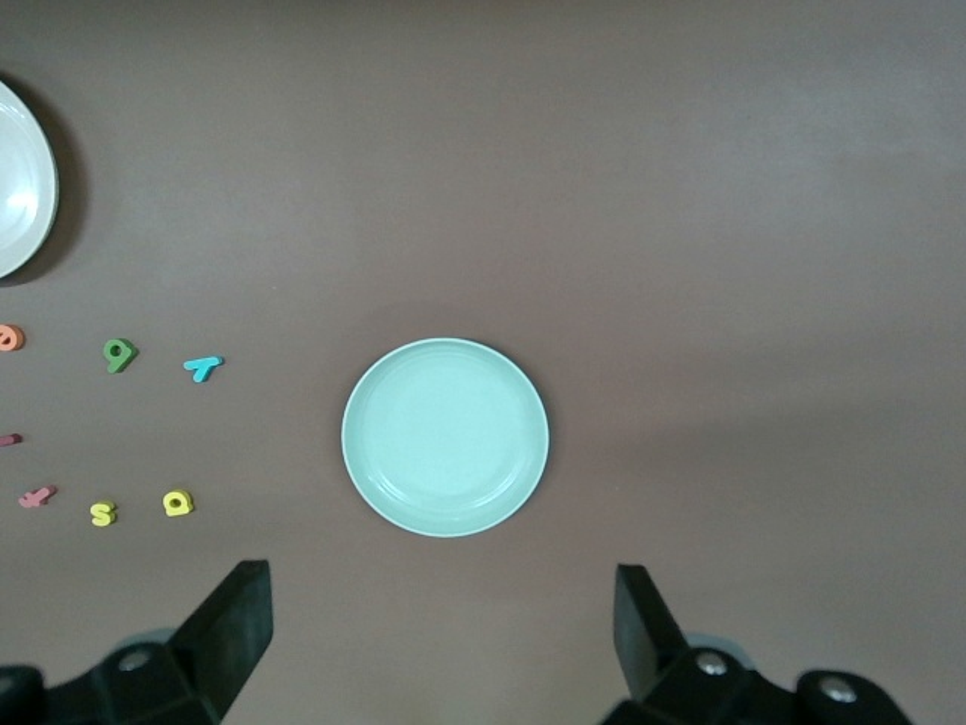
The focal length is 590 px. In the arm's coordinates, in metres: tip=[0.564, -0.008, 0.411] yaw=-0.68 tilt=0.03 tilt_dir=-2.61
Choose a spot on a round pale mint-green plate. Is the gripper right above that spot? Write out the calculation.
Round pale mint-green plate: at (444, 423)
Spot straight below the gripper: (475, 366)
Error right in the picture ≈ -0.032 m
Error up in the picture ≈ -0.056 m
Picture right, in the arm's axes = (cos(yaw), sin(yaw)) = (cos(-0.68), sin(-0.68)) = (0.778, -0.629)
Picture up, in the arm's axes = (-sin(yaw), cos(yaw)) = (0.629, 0.778)
Move = error right * picture right + error up * picture up = -0.032 * (0.778, -0.629) + (-0.056) * (0.629, 0.778) = (-0.060, -0.023) m
Goal = tip + move = (0.564, -0.008) + (-0.060, -0.023) = (0.504, -0.031) m
Length of the move = sqrt((-0.060)^2 + (-0.023)^2) = 0.064 m
Lined up (within 0.02 m)? 0.064 >= 0.02, so no
